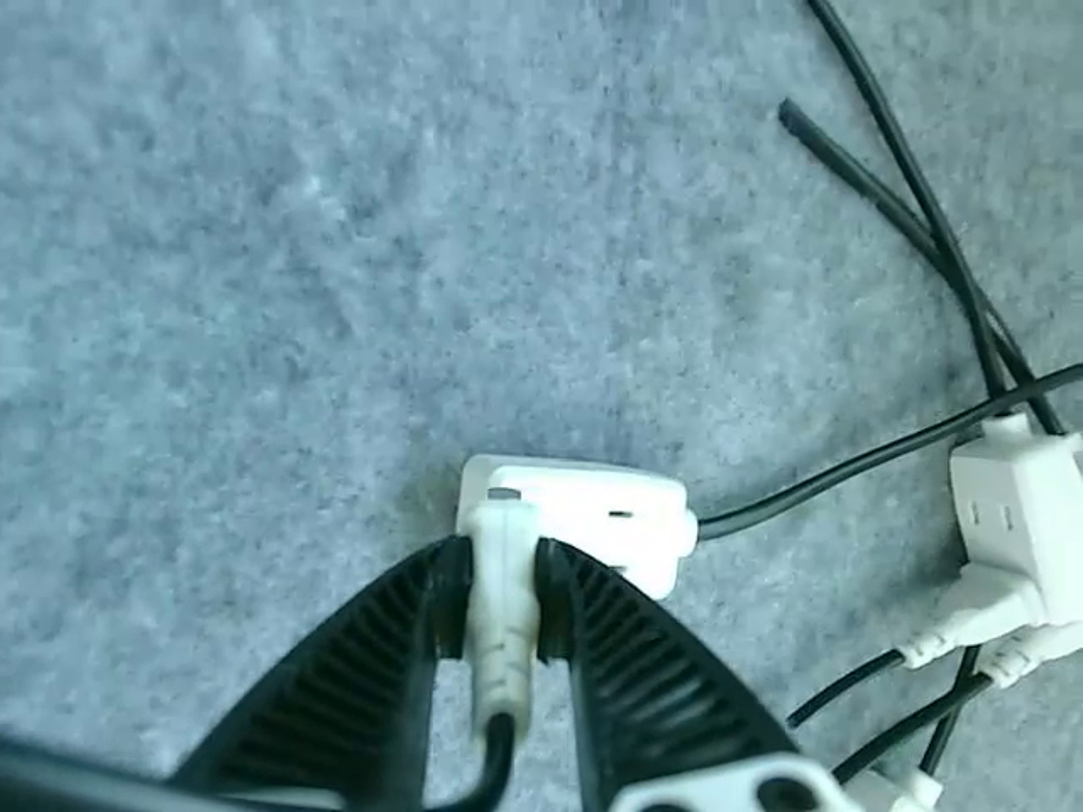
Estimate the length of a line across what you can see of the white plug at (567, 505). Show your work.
Physical size ≈ 5.6 cm
Edges: (465, 471), (692, 548)
Size in pixels = √((692 - 465)² + (548 - 471)²) = 240 px
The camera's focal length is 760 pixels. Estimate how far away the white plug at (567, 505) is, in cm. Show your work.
Depth = focal length × physical size / size in pixels = 760 × 5.6 / 240 = 17.7 cm
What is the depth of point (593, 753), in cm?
8.3
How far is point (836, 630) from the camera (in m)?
0.216
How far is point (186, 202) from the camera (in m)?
0.146
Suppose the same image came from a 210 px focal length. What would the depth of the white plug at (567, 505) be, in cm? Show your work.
Depth = focal length × physical size / size in pixels = 210 × 5.6 / 240 = 4.9 cm
